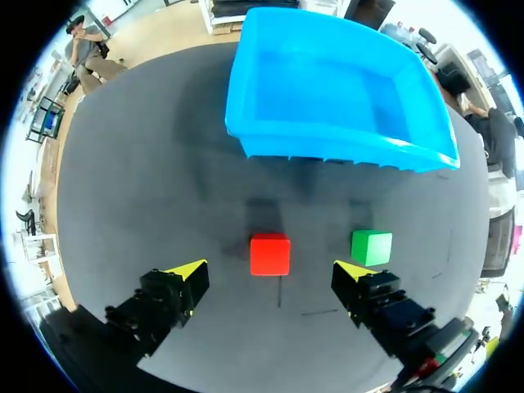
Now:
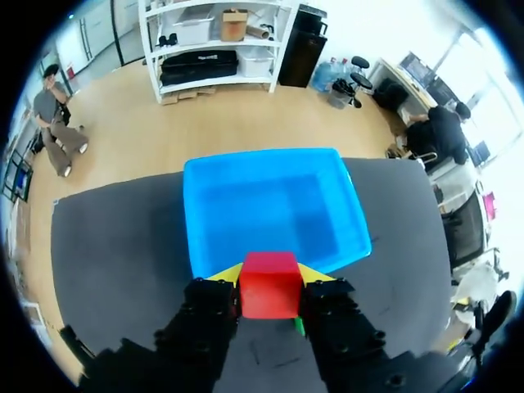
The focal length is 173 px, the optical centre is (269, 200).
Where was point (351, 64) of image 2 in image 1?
[418, 34]
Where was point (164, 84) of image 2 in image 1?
[216, 16]
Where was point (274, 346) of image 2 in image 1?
[311, 280]
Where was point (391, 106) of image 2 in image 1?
[452, 90]
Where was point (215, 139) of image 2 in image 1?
hidden
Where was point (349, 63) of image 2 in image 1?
[416, 33]
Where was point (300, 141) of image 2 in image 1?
hidden
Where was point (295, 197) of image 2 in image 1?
[370, 86]
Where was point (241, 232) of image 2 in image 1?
[303, 96]
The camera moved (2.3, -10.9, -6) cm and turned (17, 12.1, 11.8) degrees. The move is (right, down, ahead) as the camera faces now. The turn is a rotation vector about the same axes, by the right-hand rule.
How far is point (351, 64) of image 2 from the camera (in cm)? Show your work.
In image 1: (418, 34)
Lens distortion: too large to triangulate
Estimated depth ≈ 140.3 cm
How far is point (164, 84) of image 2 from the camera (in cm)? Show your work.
In image 1: (216, 16)
Lens distortion: too large to triangulate
Estimated depth ≈ 105.2 cm
